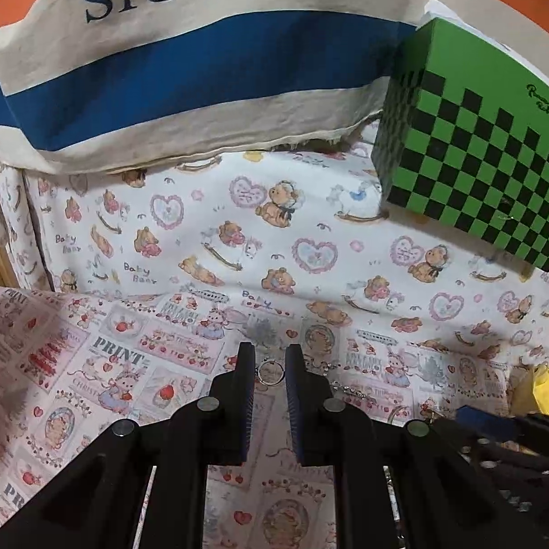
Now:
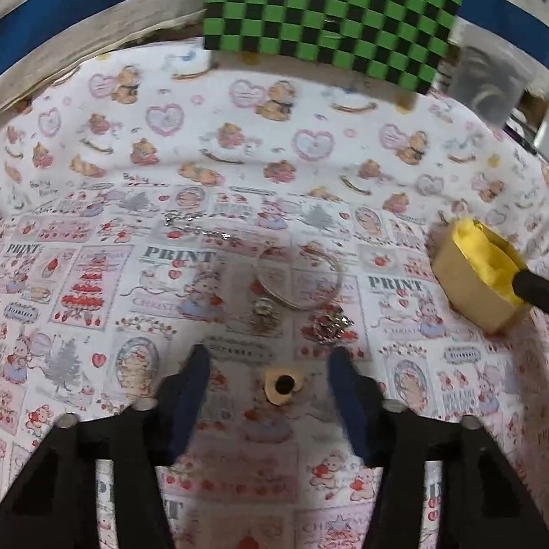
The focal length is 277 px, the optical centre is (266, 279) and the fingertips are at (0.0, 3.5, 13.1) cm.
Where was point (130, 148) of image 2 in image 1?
[264, 272]
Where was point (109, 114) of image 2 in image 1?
[248, 228]
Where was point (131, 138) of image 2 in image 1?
[268, 262]
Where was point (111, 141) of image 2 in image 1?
[241, 257]
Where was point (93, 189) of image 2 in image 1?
[204, 298]
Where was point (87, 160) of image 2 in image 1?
[205, 266]
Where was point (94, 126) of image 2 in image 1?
[224, 234]
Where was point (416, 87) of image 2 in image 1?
[543, 265]
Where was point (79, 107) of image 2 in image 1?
[213, 208]
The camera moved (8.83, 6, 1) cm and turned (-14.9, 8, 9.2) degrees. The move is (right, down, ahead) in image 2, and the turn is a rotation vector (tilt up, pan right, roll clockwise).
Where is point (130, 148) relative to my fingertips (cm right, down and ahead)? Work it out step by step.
Match in image 1: (264, 272)
Lens distortion: too large to triangulate
Depth ≈ 21.9 cm
Right of the camera ≈ -12.9 cm
Down from the camera ≈ -12.5 cm
From the fingertips = (right, down, depth) - fingertips = (-12.9, -12.5, 21.9) - (0.0, 3.5, 13.1) = (-12.9, -16.0, 8.8) cm
Between the fingers? no
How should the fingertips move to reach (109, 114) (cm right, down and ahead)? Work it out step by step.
Match in image 1: (248, 228)
Lens distortion: too large to triangulate
Depth ≈ 18.9 cm
Right of the camera ≈ -14.3 cm
Down from the camera ≈ -15.0 cm
From the fingertips = (right, down, depth) - fingertips = (-14.3, -15.0, 18.9) - (0.0, 3.5, 13.1) = (-14.3, -18.5, 5.8) cm
Between the fingers? no
